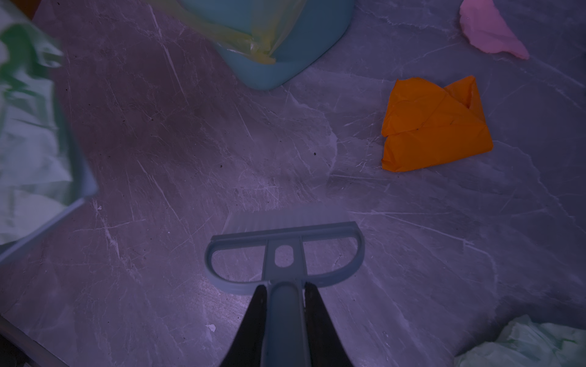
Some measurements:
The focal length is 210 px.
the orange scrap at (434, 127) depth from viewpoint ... 21.7 cm.
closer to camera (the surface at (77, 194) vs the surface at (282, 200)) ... The surface at (77, 194).
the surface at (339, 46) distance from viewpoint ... 28.4 cm.
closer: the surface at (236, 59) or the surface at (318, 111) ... The surface at (236, 59).
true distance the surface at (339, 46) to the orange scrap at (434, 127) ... 16.1 cm.
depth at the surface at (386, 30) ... 27.3 cm.
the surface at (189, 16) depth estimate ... 16.0 cm.
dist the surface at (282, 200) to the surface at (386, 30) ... 25.2 cm.
